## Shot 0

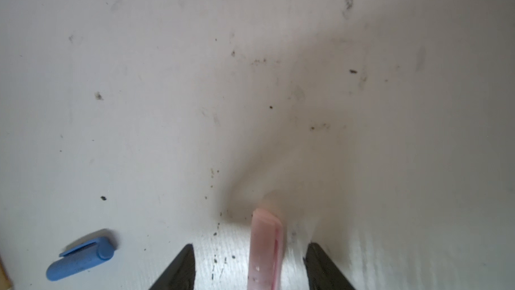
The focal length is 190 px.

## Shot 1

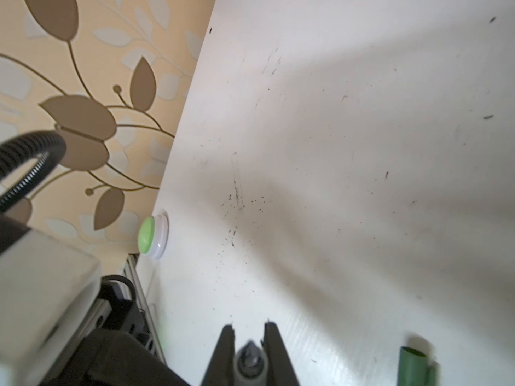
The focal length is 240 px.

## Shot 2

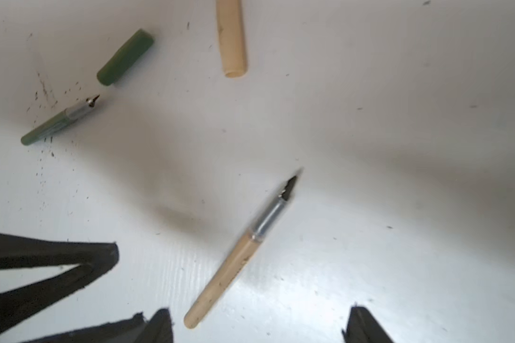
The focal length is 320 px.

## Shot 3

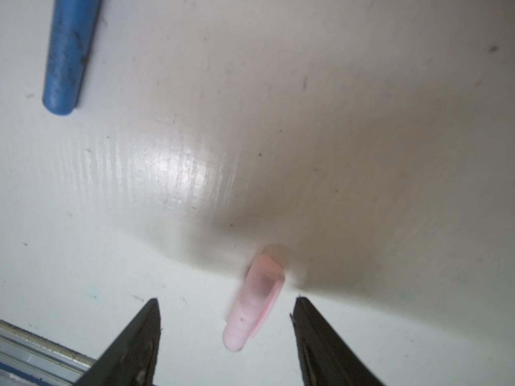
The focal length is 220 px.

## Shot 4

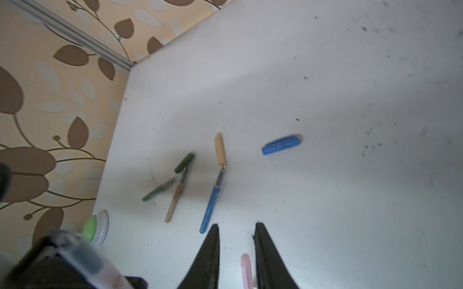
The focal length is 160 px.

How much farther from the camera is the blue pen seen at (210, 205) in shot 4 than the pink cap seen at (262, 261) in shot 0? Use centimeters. 18.0
